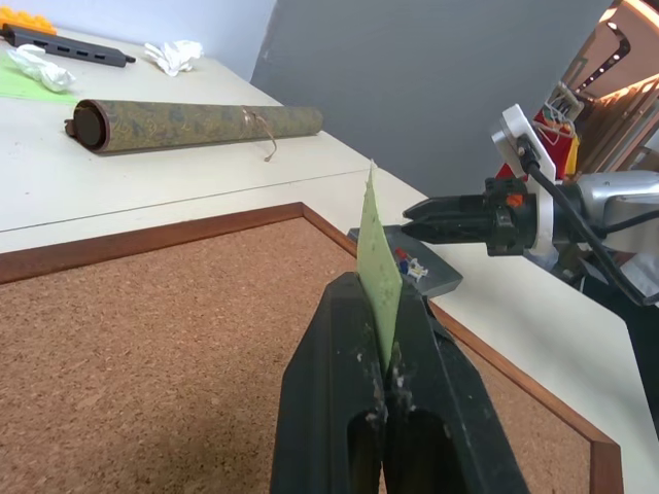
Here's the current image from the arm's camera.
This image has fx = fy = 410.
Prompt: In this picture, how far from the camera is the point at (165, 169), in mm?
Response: I'd estimate 341 millimetres.

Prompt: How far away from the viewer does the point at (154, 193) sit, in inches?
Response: 12.0 inches from the camera.

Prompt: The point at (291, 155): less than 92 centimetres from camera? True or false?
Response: true

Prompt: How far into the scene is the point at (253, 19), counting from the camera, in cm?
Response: Maybe 80.3 centimetres.

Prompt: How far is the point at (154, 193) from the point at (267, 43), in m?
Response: About 0.647 metres, straight-line.

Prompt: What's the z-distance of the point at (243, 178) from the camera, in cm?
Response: It's roughly 39.1 centimetres from the lens.

